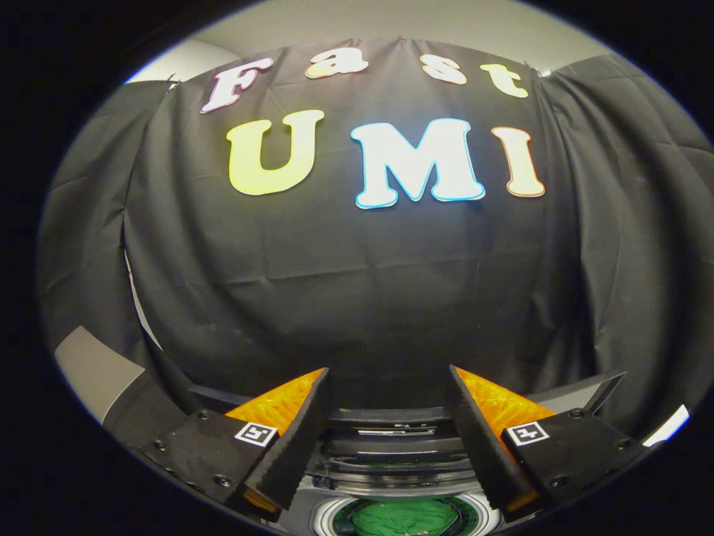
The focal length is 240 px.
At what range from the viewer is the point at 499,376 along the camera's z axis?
76.8 centimetres

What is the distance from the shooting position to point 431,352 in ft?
2.381

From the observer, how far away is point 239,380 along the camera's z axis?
2.527 feet

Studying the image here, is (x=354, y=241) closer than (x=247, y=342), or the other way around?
(x=354, y=241)

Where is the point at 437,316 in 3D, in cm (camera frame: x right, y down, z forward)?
(24.3, 16.8, 69.8)

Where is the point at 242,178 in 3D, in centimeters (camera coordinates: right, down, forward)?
(-37.2, -32.3, 66.4)

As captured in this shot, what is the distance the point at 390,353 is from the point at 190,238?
0.793m

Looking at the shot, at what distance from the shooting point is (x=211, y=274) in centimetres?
70.0

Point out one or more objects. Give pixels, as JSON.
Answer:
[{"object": "washing machine", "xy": [389, 472]}, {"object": "dark raised panel", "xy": [575, 395]}, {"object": "green garment", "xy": [406, 516]}]

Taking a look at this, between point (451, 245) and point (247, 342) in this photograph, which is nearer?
point (451, 245)

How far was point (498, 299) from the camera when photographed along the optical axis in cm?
69.4

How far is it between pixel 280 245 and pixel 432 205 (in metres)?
0.453

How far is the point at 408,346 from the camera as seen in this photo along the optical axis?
0.721 m

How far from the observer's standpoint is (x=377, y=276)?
686 millimetres

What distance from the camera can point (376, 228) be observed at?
0.668m

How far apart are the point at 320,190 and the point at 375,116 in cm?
32.4

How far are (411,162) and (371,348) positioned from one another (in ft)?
2.138
